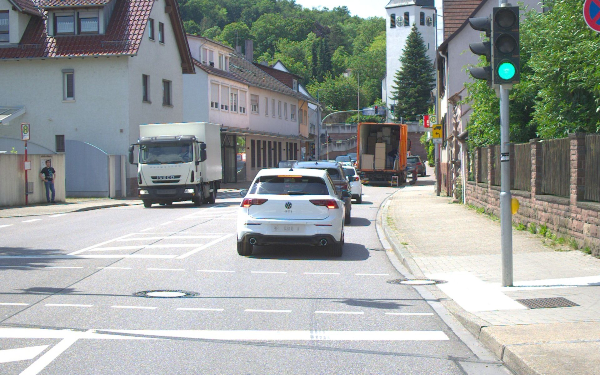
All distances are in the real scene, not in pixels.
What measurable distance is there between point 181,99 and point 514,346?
167 ft

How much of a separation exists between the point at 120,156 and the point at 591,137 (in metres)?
34.9

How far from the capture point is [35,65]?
52227mm

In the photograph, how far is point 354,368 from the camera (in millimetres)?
8013

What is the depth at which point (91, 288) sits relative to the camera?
12.7 meters

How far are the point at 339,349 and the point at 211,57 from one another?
58943 millimetres

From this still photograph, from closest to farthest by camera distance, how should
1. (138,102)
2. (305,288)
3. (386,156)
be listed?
(305,288) < (138,102) < (386,156)

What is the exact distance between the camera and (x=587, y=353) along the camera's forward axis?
7.96 m

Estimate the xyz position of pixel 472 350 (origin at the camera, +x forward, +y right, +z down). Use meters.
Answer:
(8.82, 1.44, 1.37)

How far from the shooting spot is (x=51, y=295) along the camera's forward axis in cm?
1220

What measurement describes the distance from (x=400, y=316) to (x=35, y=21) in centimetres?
4550

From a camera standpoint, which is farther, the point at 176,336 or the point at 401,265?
the point at 401,265

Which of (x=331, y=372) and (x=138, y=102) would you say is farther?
(x=138, y=102)

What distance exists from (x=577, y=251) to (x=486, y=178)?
15324mm

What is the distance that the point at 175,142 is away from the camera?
38.8 metres

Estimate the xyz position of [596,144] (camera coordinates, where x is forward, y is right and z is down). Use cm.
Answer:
(1679, 467, -60)

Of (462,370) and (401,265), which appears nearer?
(462,370)

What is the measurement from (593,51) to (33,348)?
13199mm

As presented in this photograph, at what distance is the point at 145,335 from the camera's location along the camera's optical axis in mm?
9474

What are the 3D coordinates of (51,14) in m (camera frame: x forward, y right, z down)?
(53.61, -12.36, -8.39)

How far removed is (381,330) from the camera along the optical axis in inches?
385

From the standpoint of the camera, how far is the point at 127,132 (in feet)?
169

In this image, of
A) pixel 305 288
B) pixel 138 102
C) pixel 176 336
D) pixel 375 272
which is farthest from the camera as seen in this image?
pixel 138 102
